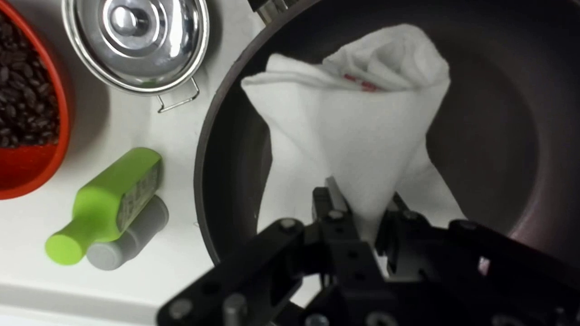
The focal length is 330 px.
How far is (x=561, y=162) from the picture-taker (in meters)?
0.25

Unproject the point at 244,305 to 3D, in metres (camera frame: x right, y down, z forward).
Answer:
(-0.012, 0.036, 0.084)

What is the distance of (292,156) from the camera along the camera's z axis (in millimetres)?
171

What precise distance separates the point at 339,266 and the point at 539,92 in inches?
9.23

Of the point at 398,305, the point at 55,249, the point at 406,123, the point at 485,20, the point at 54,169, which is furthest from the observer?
the point at 54,169

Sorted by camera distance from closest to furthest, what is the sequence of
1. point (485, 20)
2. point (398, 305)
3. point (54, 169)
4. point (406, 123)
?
point (398, 305) < point (406, 123) < point (485, 20) < point (54, 169)

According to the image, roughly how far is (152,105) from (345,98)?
0.20m

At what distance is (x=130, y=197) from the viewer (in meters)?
0.24

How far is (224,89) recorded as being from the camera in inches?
8.66

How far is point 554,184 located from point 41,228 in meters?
0.46

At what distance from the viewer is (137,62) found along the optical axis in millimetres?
240

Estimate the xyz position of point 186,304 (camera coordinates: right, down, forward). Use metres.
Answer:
(-0.026, 0.035, 0.083)

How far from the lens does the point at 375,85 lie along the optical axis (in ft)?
0.48

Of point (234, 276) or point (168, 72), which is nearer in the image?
point (234, 276)

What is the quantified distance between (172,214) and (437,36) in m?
0.27

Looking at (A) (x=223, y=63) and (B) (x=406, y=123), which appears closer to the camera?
(B) (x=406, y=123)

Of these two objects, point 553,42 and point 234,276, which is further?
point 553,42

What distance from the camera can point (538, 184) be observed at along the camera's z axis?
27.0cm

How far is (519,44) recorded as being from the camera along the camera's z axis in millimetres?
222

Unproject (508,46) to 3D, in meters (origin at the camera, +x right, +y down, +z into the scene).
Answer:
(0.148, -0.080, 0.227)

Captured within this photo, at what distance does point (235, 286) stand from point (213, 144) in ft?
0.56

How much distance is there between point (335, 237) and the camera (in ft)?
0.36

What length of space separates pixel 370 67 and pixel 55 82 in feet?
0.69
